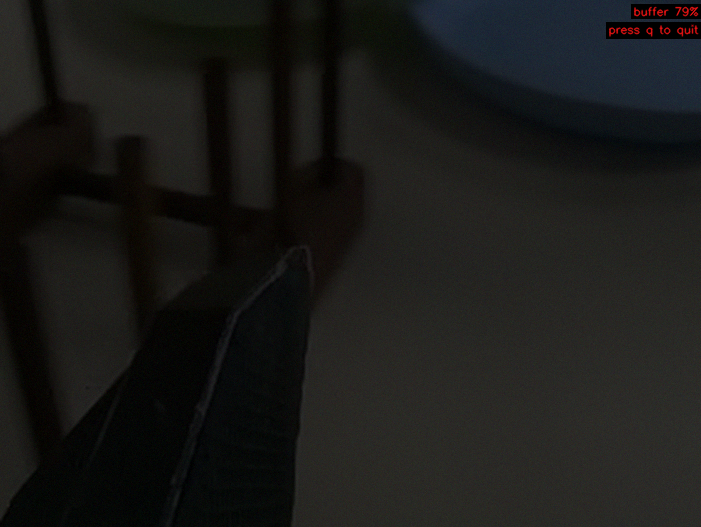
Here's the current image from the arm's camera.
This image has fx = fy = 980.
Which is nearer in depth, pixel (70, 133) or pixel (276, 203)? pixel (276, 203)
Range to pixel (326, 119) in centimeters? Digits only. 31.6
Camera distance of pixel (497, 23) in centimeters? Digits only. 46.7
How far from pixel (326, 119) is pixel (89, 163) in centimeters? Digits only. 9.6
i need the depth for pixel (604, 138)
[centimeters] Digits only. 39.5
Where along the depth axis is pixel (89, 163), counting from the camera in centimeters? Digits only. 35.8
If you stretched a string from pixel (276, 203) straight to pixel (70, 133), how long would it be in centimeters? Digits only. 9.8
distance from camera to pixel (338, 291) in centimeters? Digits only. 31.3
